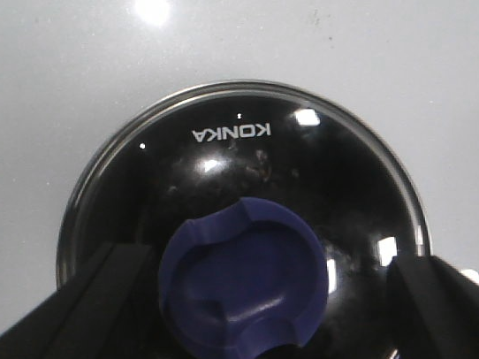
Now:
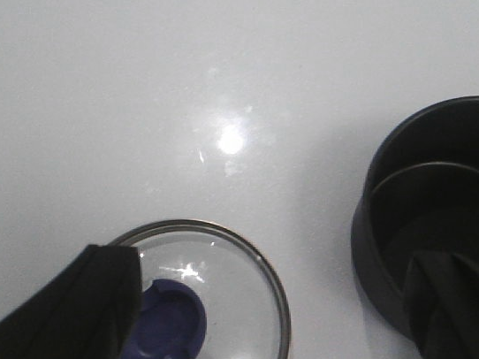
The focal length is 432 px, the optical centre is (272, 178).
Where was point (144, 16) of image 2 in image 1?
out of view
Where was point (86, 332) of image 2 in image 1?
on the gripper
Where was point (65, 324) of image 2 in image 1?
on the gripper
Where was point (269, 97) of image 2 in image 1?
[0, 74]
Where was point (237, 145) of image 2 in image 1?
out of view
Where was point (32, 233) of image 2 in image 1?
out of view
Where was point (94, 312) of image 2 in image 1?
on the gripper
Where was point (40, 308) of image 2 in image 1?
on the gripper
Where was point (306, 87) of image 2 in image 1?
[48, 51]
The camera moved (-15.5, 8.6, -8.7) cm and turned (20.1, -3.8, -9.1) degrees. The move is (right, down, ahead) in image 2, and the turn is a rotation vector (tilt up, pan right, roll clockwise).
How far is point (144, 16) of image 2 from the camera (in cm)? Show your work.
Match in image 1: out of view, so can't triangulate
Depth by eye ≈ 43.7 cm
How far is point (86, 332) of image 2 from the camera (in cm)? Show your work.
Match in image 1: it moves with the camera, so can't triangulate
Depth by eye ≈ 7.8 cm
